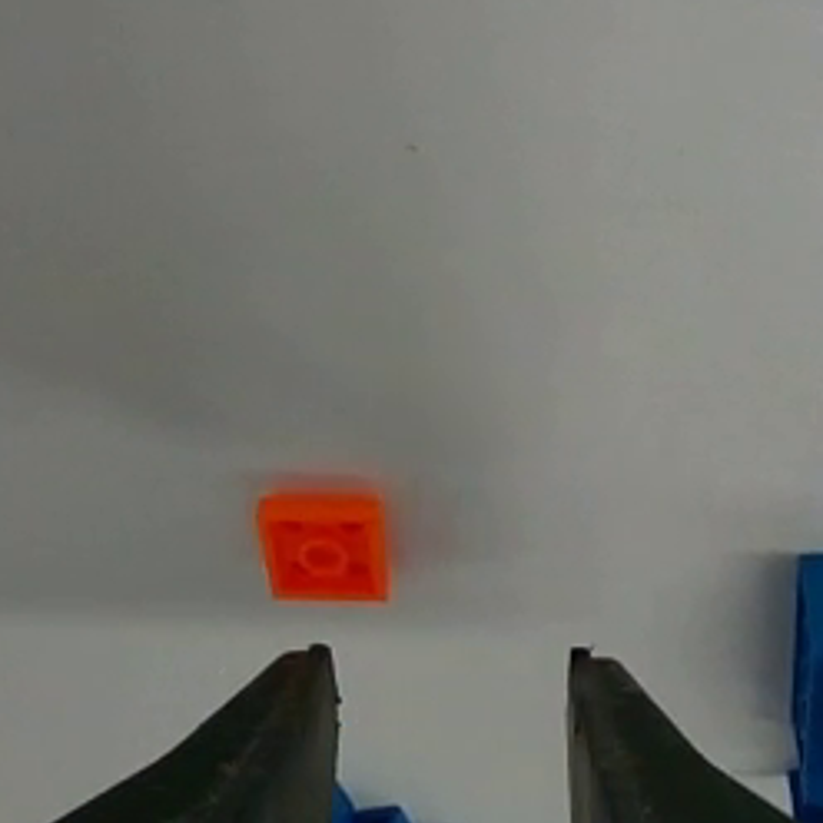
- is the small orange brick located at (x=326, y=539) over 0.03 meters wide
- nope
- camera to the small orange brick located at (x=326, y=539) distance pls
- Roughly 0.17 meters.
